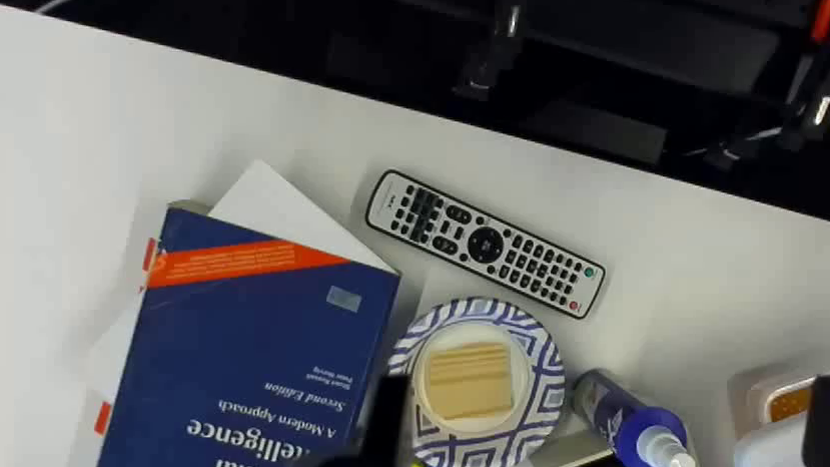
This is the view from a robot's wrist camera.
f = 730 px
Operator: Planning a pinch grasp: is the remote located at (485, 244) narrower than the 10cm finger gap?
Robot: yes
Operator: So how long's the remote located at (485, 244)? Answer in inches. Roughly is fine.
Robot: 8in
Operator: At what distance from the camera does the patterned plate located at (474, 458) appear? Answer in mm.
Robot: 627mm
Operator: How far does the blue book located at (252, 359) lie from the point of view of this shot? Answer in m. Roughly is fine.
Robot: 0.57m
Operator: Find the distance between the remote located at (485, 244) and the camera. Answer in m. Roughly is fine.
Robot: 0.61m
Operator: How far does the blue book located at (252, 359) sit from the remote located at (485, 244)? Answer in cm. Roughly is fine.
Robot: 21cm
